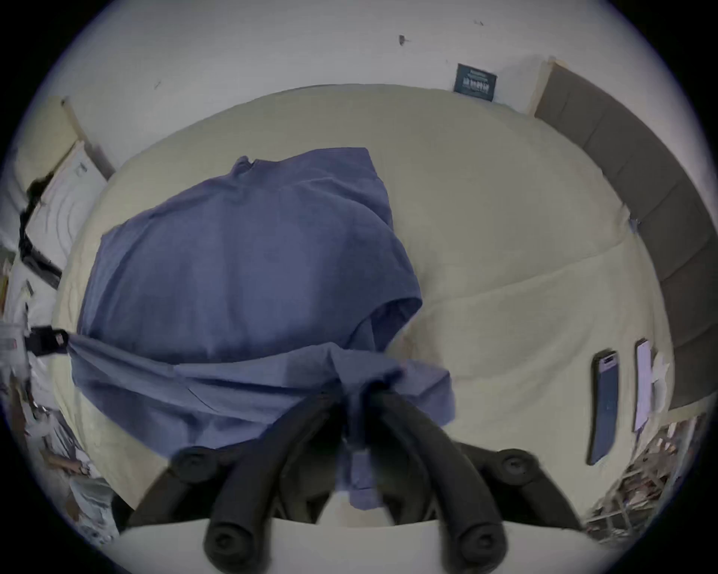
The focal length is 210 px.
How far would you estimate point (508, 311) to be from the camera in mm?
174

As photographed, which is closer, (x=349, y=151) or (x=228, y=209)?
(x=228, y=209)

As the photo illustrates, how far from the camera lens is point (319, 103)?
1.318 ft

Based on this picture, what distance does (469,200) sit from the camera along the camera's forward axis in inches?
9.04

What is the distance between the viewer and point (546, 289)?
7.06 inches

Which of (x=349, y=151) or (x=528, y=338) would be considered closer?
(x=528, y=338)

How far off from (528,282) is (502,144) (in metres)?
0.34

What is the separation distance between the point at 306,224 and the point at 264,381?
143mm

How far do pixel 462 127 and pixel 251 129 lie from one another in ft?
1.52

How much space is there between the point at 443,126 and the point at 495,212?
257mm

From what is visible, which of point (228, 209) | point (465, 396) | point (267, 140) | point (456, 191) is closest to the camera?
point (465, 396)

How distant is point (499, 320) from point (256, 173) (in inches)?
12.66

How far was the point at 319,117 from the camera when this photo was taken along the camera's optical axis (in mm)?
349

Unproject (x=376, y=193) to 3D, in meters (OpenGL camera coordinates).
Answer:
(0.019, 0.099, -0.210)

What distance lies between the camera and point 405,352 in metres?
0.17

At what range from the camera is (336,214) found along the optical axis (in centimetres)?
19.2

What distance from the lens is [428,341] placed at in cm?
16.8

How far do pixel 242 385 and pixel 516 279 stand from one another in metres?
0.28

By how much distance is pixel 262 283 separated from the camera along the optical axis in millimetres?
178

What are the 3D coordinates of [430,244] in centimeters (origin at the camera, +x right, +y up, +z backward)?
(7.2, 4.3, -20.3)

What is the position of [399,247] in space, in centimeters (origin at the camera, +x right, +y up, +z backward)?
(3.6, 3.6, -18.6)

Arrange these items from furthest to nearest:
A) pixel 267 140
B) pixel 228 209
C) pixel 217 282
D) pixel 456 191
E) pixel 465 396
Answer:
1. pixel 267 140
2. pixel 456 191
3. pixel 228 209
4. pixel 217 282
5. pixel 465 396

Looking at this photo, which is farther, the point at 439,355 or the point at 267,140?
the point at 267,140
